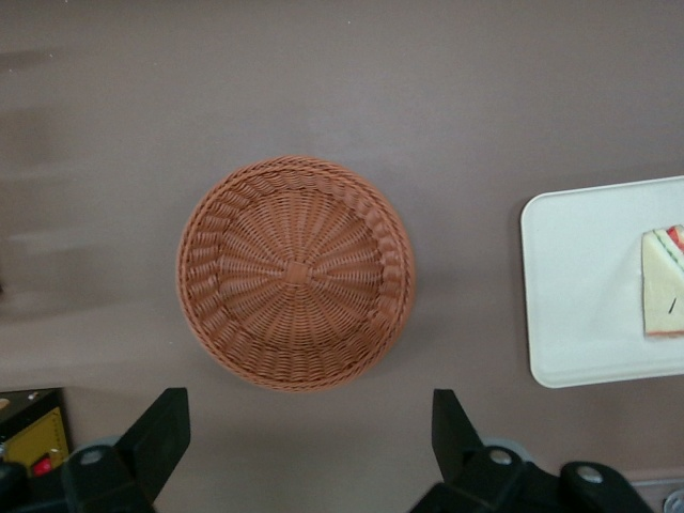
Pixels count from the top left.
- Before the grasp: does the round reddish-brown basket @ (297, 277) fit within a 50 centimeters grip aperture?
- yes
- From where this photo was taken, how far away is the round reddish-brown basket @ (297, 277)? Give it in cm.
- about 55.3 centimeters
